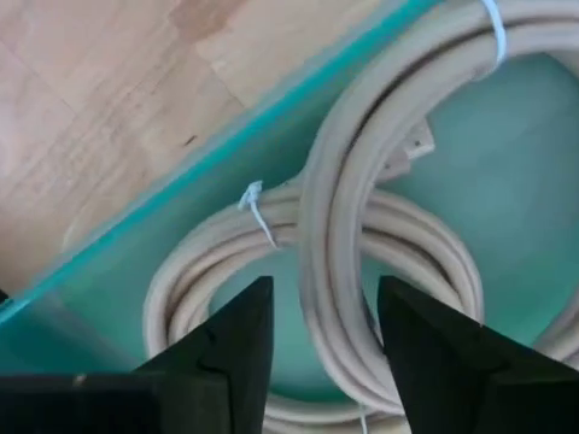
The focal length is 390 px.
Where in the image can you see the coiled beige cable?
(339, 241)

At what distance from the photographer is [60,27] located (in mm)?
116

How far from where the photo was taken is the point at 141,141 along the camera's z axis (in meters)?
0.132

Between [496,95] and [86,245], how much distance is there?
0.155 m

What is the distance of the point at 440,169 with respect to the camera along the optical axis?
0.430ft

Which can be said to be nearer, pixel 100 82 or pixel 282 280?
pixel 100 82

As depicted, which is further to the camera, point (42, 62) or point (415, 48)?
point (42, 62)

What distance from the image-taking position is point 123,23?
4.50 inches

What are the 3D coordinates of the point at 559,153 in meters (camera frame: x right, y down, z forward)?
(0.088, -0.021, 0.127)

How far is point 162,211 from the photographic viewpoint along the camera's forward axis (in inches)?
5.65

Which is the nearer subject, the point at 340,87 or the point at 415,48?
the point at 415,48

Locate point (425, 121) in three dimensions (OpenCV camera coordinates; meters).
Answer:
(0.042, -0.030, 0.121)

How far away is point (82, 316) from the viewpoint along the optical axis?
0.169 meters

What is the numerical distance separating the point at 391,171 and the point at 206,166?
6.2 centimetres

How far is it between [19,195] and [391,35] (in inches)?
5.54

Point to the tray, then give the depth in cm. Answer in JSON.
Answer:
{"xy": [526, 241], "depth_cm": 14.3}

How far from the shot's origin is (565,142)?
0.125 meters

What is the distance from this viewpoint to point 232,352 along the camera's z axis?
6.4 cm

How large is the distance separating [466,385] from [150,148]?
0.379 feet
